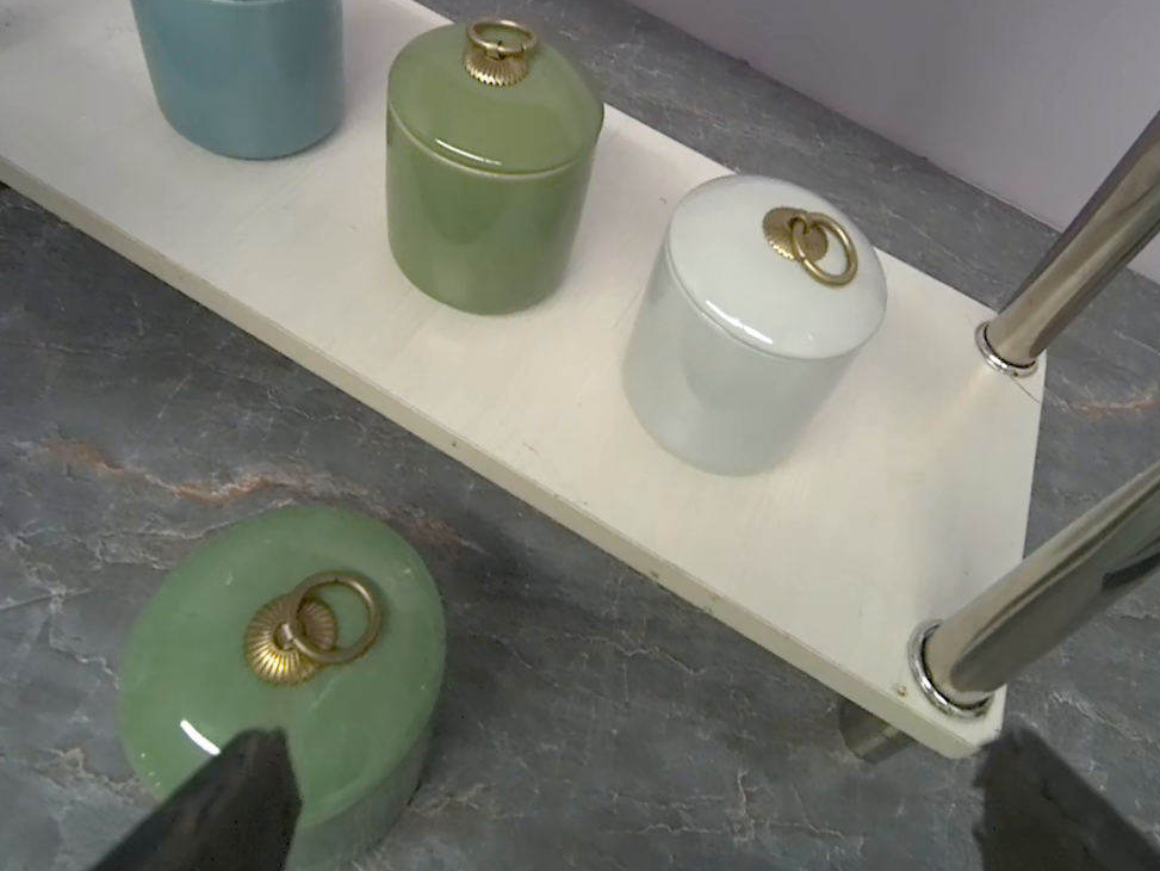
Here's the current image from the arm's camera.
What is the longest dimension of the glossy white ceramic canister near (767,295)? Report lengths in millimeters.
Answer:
100 millimeters
